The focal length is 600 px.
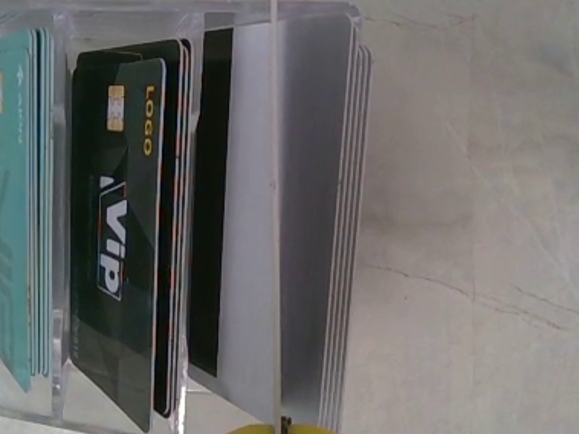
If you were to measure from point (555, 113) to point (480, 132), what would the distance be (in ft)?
0.074

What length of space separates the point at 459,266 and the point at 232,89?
0.099 meters

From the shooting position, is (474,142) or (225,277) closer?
(225,277)

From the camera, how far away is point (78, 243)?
149 mm

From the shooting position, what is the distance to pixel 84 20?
0.450ft

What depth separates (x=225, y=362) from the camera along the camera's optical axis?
0.456ft

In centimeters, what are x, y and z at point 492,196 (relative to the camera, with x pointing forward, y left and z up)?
(18.6, -6.2, 0.6)

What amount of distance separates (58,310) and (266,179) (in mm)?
65

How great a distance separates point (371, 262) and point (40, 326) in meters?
0.099

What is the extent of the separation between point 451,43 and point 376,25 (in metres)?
0.023

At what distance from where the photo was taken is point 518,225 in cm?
18.7

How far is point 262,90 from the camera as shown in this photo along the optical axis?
0.405 feet

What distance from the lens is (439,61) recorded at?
0.181 metres

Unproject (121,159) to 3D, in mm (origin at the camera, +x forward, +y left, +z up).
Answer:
(138, 39, 13)

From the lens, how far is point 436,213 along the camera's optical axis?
187 mm

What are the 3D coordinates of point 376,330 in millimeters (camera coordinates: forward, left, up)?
(193, -28, -37)

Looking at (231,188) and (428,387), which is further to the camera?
(428,387)

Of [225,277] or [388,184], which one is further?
[388,184]

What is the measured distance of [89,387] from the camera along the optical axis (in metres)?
0.147

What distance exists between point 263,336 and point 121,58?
0.232 feet

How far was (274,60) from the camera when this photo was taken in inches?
4.78
